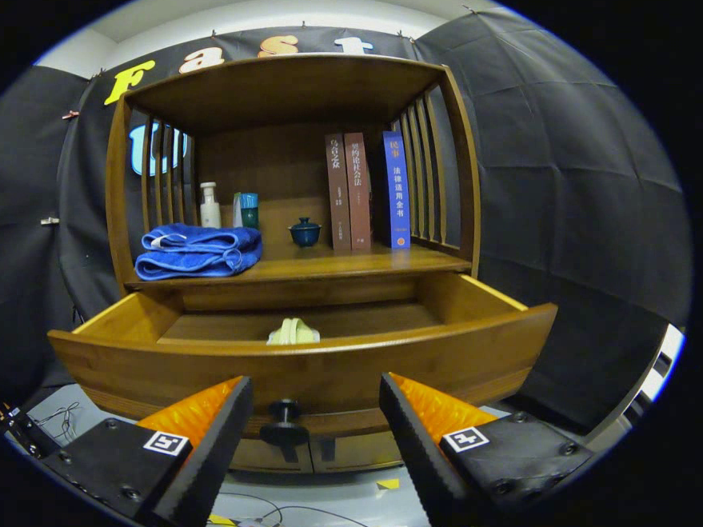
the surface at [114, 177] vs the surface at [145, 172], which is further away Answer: The surface at [145, 172].
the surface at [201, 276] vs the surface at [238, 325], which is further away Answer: The surface at [238, 325].
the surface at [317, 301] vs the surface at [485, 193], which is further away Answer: The surface at [485, 193].
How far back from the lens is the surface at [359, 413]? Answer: About 183 mm.
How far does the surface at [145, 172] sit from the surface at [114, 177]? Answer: About 100 mm.
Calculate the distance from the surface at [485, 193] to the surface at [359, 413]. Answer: About 962 mm.
